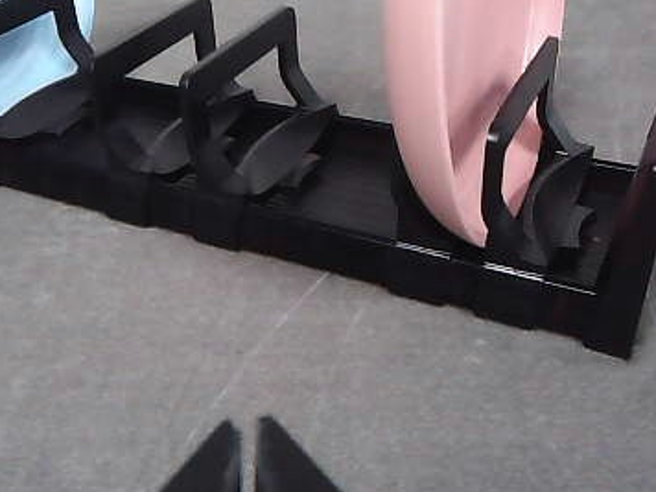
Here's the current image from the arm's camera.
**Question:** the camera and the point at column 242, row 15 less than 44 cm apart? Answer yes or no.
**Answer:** No

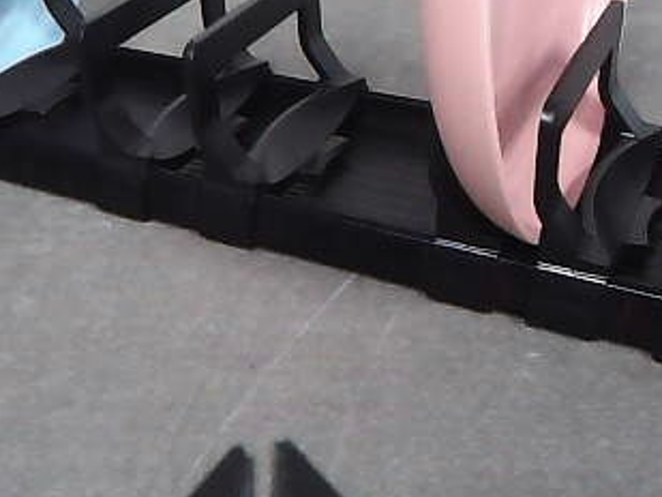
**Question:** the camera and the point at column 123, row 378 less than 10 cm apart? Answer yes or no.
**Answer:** No

